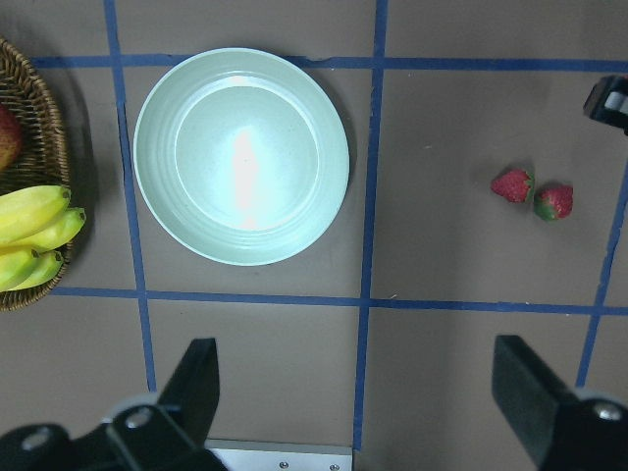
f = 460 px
<question>Lateral offset direction of the plate @ (240, 151) relative to the TCP: left or right?
(1) right
(2) left</question>
<answer>(2)</answer>
<question>Looking at this frame, how far are the fingertips from the strawberry @ (515, 185)?
(1) 4.0 in
(2) 12.1 in
(3) 21.1 in
(4) 6.9 in</question>
<answer>(2)</answer>
<question>Forward gap along the approach axis between gripper tips and the plate @ (240, 151)?
(1) 7.1 in
(2) 11.3 in</question>
<answer>(2)</answer>
<question>Robot, how far up or down in your own frame do you need to shift to line up with the plate @ (240, 151)?
(1) 2.3 in up
(2) 2.3 in down</question>
<answer>(1)</answer>
